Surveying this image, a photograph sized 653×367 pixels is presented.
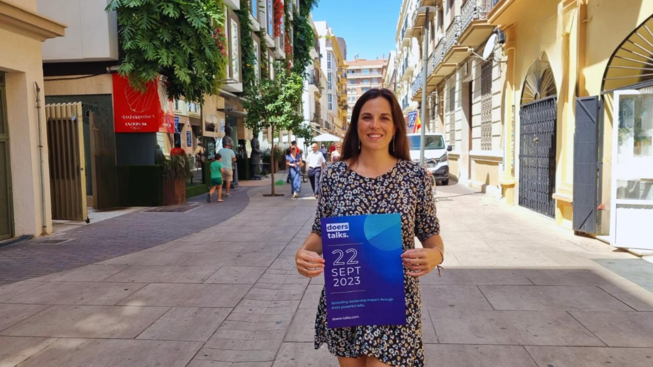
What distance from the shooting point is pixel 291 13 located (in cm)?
3112

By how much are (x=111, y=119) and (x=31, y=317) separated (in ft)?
29.4

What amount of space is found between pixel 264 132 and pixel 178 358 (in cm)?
2444

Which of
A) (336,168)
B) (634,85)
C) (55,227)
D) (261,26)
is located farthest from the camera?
(261,26)

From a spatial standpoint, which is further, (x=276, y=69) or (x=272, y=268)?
(x=276, y=69)

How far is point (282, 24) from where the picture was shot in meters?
27.7

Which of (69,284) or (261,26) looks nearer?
(69,284)

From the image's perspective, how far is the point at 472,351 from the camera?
3.64 metres

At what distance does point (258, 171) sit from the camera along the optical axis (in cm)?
2302

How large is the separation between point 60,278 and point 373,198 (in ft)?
17.1

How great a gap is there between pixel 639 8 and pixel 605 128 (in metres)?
1.77

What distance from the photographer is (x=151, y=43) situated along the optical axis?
38.7 ft

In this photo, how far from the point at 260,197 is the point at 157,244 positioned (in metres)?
7.31

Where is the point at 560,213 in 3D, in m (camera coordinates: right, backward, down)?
(4.29, -8.85, 0.56)

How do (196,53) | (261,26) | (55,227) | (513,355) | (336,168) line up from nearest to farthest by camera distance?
(336,168) → (513,355) → (55,227) → (196,53) → (261,26)

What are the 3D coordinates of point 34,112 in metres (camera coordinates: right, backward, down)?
(-5.17, -8.58, -1.26)

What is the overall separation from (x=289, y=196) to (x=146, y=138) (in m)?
4.67

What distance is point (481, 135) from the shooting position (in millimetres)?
15594

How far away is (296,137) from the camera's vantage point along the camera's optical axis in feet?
59.6

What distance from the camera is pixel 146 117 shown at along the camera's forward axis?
40.8 feet

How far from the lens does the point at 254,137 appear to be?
20.1 metres

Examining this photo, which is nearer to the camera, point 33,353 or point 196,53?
point 33,353

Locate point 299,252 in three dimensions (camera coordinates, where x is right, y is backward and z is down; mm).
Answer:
(-119, -2135, 305)
